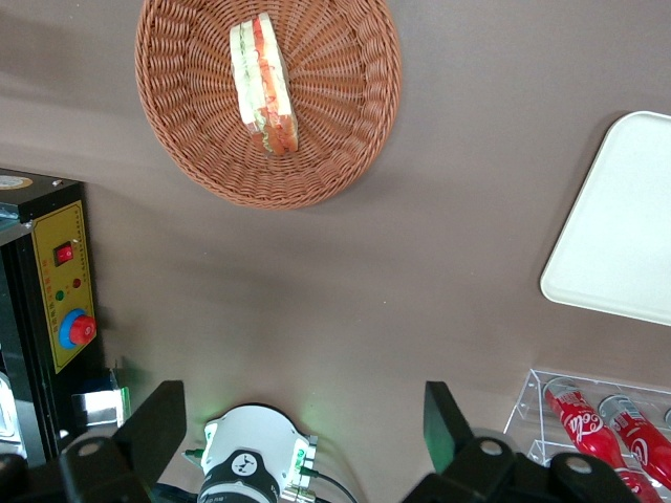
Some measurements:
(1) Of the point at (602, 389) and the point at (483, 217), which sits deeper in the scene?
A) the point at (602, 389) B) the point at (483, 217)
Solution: A) the point at (602, 389)
